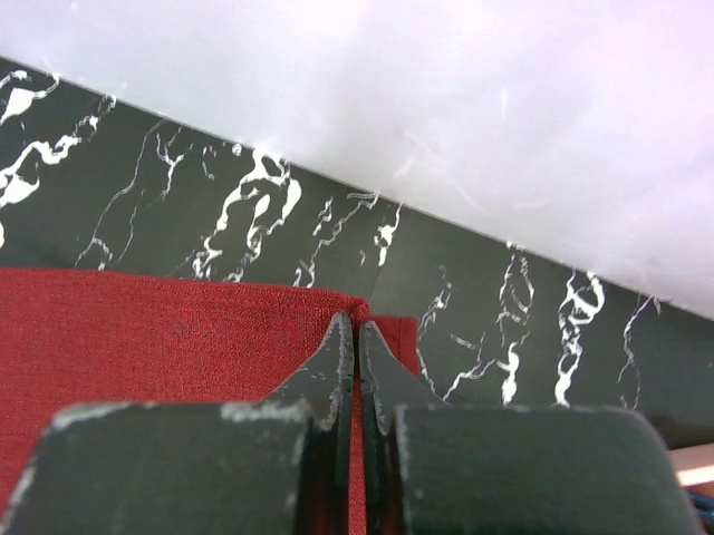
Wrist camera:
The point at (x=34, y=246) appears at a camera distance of 0.24m.
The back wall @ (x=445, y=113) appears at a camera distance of 0.19m.
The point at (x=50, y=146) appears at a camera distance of 0.26m.
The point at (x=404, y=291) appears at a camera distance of 0.26m.
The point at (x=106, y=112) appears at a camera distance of 0.27m.
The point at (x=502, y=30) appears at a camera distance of 0.15m.
